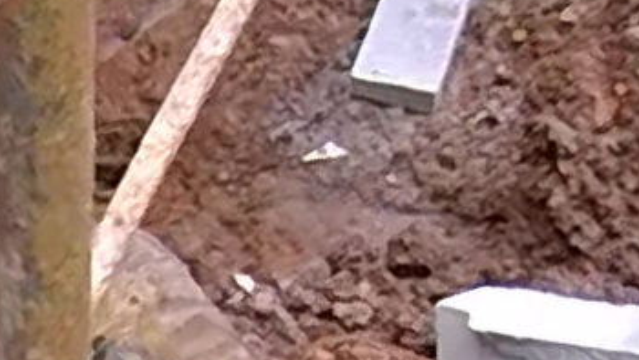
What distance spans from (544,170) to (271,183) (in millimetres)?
355

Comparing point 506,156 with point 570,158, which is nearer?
point 570,158

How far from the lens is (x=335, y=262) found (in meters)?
1.138

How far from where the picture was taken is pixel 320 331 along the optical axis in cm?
108.1

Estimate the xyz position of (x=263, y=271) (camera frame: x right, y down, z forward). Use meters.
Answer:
(-0.053, 0.087, 1.173)

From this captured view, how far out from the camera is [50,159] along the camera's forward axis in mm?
443

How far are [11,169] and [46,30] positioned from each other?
6.3 cm

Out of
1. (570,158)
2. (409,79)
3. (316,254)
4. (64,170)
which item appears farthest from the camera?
(409,79)

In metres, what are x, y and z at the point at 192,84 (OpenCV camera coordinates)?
(-0.079, -0.059, 0.760)

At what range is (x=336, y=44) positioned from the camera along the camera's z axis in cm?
153.7

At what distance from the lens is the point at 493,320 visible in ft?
3.051

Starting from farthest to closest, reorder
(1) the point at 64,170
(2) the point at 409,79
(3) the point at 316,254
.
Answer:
(2) the point at 409,79 > (3) the point at 316,254 > (1) the point at 64,170

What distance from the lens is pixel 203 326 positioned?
107.9 centimetres

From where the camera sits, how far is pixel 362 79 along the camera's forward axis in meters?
1.478

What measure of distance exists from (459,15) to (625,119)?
1.746ft

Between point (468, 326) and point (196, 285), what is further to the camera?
point (196, 285)

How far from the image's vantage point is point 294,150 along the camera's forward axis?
1391 mm

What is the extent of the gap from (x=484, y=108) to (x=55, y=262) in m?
0.972

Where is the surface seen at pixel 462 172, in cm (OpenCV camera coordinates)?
(15.5, -0.8, 131.7)

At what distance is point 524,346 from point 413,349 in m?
0.164

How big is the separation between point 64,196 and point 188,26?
1.130m

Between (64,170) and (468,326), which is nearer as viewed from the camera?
(64,170)

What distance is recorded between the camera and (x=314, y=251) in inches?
46.59
